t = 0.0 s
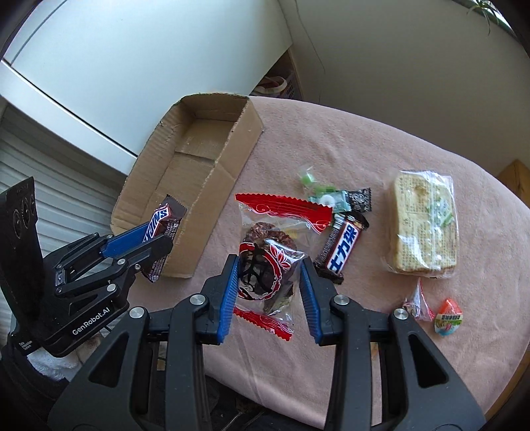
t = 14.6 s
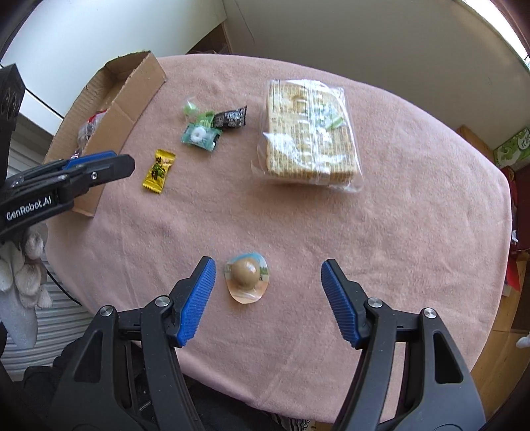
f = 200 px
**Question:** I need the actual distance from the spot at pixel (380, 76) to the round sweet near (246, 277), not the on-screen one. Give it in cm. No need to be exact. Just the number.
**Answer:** 73

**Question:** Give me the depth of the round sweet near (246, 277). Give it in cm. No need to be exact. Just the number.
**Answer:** 16

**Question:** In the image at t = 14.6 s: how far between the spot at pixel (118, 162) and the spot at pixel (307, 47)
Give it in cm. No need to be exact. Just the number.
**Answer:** 69

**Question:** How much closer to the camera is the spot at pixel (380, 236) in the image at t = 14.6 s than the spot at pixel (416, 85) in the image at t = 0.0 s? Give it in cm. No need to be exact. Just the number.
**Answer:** 24

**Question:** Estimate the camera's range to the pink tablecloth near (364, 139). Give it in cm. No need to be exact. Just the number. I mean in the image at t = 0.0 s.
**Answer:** 22

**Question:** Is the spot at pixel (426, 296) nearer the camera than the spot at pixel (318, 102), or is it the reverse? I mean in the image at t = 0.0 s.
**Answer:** spot at pixel (426, 296)

